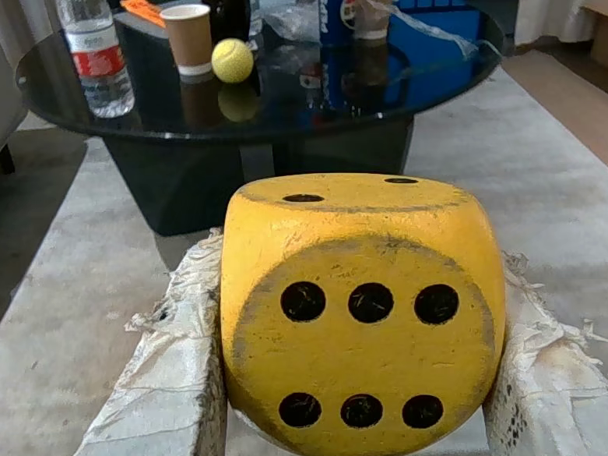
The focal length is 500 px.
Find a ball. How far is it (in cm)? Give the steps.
Pixel: (233, 60)
Endpoints: (232, 38), (232, 83)
Apparent size = 83 - 38 = 45 px
Physical size ≈ 6.6 cm
Distance = focal length · physical size / apparent size = 500 · 6.6 / 45 = 73.3 cm
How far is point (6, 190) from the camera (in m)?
1.467
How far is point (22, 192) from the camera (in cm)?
144.7
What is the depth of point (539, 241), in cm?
116.3
